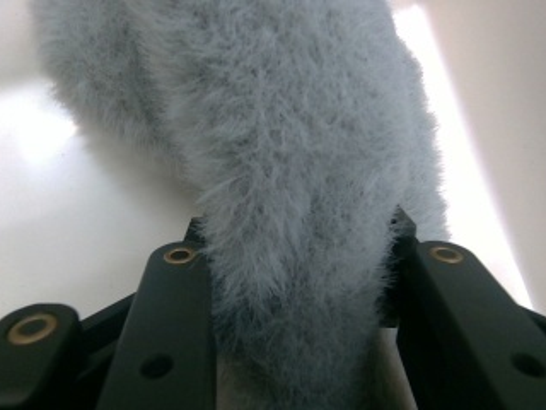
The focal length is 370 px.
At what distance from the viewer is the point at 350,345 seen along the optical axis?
0.08 meters

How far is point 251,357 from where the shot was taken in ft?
0.26

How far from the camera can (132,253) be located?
12.7 cm

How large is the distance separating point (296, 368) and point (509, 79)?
179 mm

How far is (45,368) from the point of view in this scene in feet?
0.17

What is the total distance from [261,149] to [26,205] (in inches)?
3.62

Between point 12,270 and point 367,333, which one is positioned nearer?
point 367,333

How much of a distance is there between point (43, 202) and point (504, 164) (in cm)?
19.9

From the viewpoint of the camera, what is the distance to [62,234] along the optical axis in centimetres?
12.2

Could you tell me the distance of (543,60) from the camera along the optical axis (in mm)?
180

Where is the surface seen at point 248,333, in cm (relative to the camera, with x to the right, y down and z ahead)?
(-0.5, 2.7, 7.7)

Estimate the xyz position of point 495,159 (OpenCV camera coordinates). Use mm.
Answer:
(107, -22, 179)

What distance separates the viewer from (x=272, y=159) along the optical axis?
0.245 ft

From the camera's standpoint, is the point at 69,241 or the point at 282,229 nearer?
the point at 282,229

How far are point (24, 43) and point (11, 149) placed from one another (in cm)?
3.8

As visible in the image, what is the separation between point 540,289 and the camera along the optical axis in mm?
176

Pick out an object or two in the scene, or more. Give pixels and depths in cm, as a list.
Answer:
- grey fluffy mitten [290, 171]: 7.5 cm
